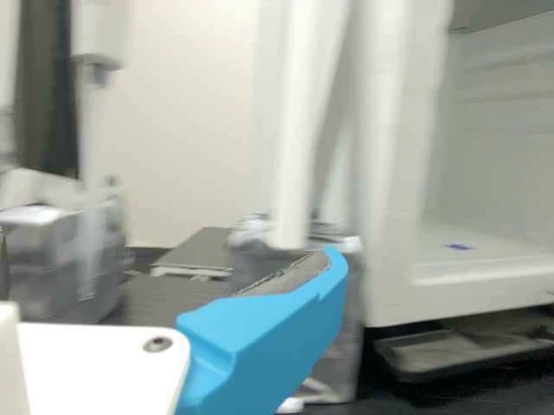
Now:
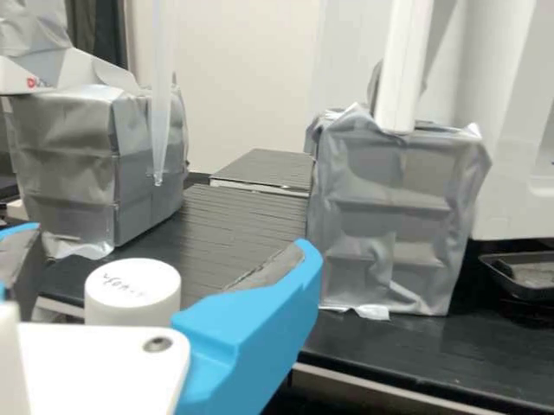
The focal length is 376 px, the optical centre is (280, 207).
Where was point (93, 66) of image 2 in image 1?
[33, 184]
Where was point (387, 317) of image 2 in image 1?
[302, 409]
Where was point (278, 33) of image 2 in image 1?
[225, 118]
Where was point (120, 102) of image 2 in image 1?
[54, 221]
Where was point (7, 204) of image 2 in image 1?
out of view
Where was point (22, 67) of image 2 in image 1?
out of view
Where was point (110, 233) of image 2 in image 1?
hidden
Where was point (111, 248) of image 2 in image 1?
hidden
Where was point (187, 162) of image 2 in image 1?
[128, 257]
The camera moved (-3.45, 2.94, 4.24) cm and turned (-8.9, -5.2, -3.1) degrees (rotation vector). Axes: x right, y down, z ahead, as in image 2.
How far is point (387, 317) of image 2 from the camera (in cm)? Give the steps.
In image 1: (302, 409)
Lens distortion: small
Without the rotation = (302, 409) rotated by (8.9, 5.2, 3.1) degrees = (325, 342)
Shift in x = 325 − 387 = -62 px
Pixels from centre = 325 − 280 = 45 px
Depth = (focal length × move right − pixels from centre × move ahead) ÷ shift = (376 × (-3.45) − 45 × 4.24) ÷ (-62) = (-1297.2 − 190.8) ÷ (-62) = -1488 ÷ (-62) = 24.0 cm
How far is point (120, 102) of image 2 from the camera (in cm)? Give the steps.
In image 1: (54, 221)
Lens distortion: small
Without the rotation = (54, 221) rotated by (8.9, 5.2, 3.1) degrees = (98, 152)
Shift in y = 152 − 102 = 50 px
Pixels from centre = 152 − 207 = -55 px
Depth = (focal length × move down − pixels from centre × move ahead) ÷ shift = (376 × 2.94 − (-55) × 4.24) ÷ 50 = (1105.44 − (-233.2)) ÷ 50 = 1338.64 ÷ 50 = 26.8 cm
